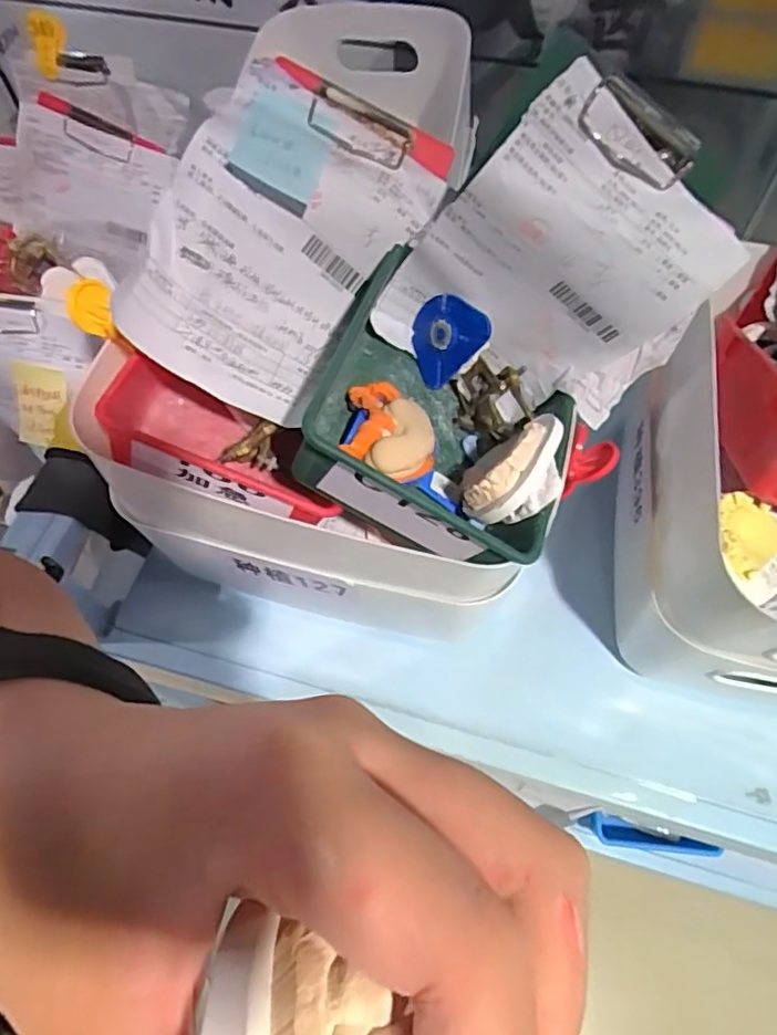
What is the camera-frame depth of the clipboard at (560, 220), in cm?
40.1
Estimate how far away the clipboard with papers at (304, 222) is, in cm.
40.3
